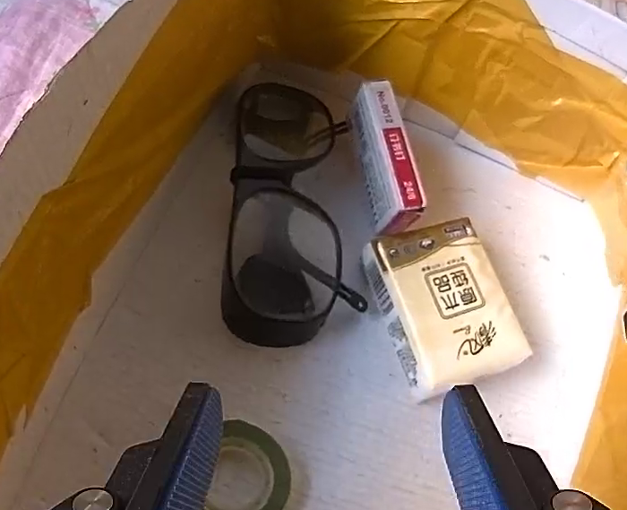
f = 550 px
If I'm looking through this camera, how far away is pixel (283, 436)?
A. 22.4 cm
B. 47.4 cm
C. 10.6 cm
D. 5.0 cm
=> A
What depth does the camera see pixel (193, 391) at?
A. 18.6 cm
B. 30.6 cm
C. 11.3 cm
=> C
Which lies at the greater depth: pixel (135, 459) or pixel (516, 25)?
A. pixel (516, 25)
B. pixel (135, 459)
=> A
